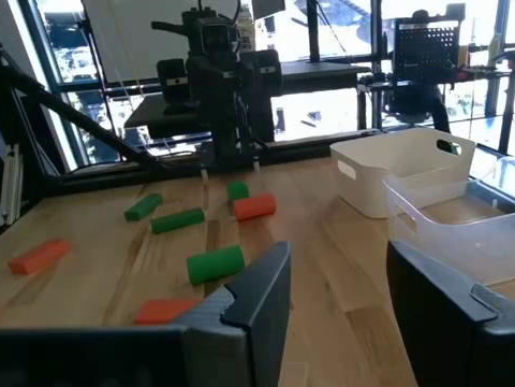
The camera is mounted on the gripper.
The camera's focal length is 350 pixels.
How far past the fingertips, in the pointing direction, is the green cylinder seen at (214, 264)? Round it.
0.24 m

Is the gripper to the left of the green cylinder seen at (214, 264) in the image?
nope

